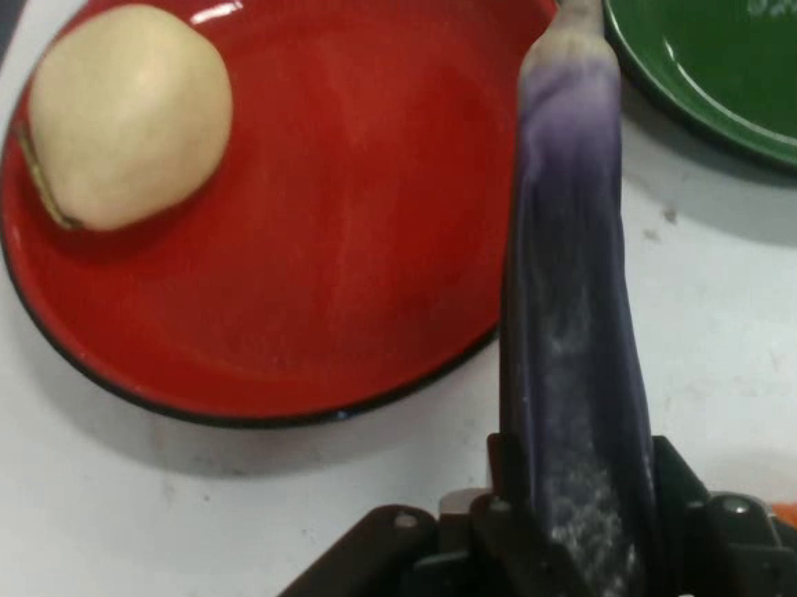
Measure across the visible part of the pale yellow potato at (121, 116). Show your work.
True size: about 8.5 cm
Opposite edges: (24, 158), (226, 72)
Size in the image = sqrt((226 - 24)^2 + (158 - 72)^2) = 220 px
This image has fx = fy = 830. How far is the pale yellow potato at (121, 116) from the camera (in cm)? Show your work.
Distance from the camera = focal length * true size / size in the image = 830 * 8.5 / 220 = 32.1 cm
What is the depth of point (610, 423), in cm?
16.4
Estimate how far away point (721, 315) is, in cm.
32.2
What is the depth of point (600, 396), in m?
0.166
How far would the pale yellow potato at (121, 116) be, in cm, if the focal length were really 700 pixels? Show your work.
Distance from the camera = focal length * true size / size in the image = 700 * 8.5 / 220 = 27.0 cm
